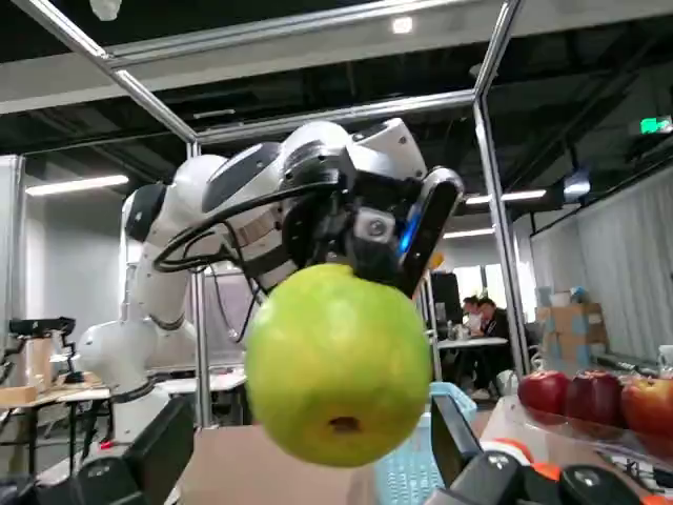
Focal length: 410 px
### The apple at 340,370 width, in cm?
7.6 cm.

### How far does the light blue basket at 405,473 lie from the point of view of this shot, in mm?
747 mm.

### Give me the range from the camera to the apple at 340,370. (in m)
0.144 m.

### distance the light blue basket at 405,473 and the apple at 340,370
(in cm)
71.6 cm.

